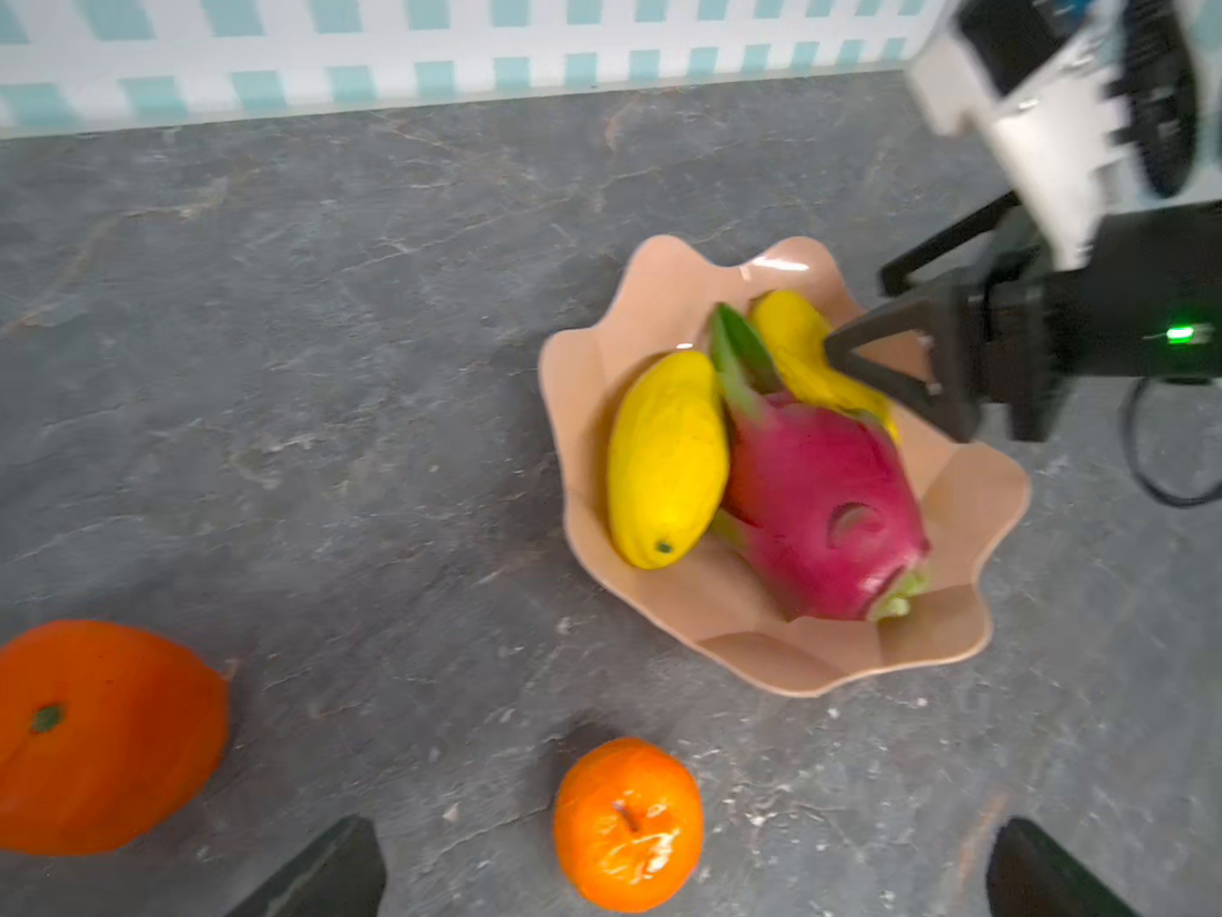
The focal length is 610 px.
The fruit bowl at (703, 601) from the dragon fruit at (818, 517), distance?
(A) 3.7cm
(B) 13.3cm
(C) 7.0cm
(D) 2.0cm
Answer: C
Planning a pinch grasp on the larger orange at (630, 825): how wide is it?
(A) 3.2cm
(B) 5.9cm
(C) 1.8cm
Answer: B
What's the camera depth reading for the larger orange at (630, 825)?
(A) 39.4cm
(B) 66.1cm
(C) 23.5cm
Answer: C
